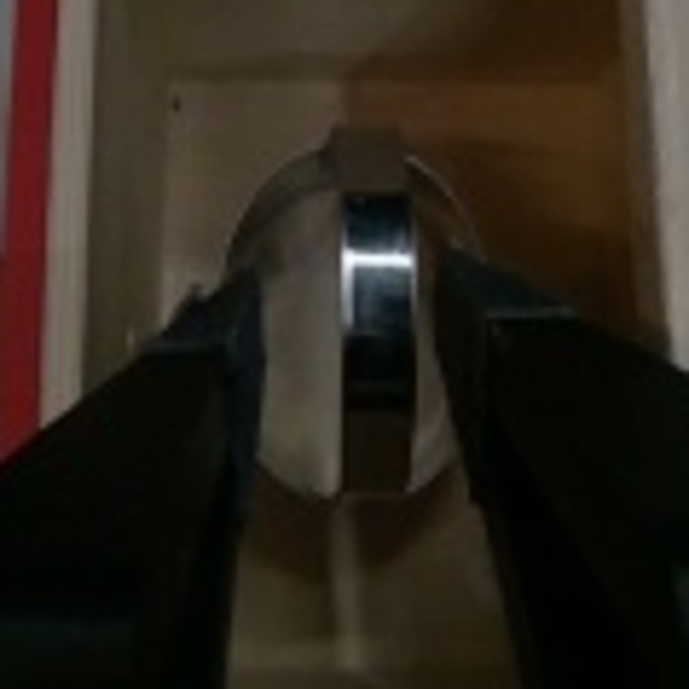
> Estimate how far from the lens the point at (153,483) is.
86 mm.
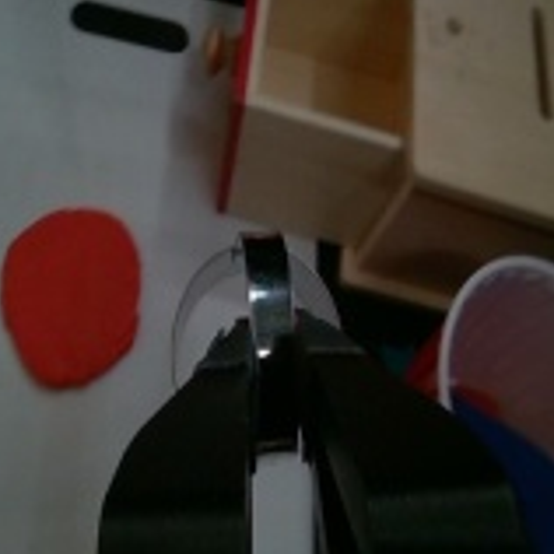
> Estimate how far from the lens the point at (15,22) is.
366 mm.
